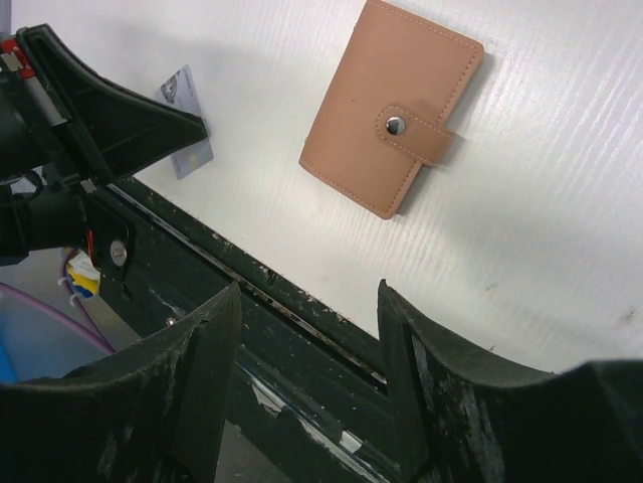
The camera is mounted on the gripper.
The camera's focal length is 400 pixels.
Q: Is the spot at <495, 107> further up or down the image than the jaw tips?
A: Up.
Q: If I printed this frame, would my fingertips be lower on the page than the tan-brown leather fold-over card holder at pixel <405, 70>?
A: Yep.
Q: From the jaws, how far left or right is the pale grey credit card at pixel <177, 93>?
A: 0.121 m to the left.
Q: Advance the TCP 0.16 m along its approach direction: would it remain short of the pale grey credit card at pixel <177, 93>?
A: Yep.
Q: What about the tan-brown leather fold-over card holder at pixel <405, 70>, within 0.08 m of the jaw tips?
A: Nope.
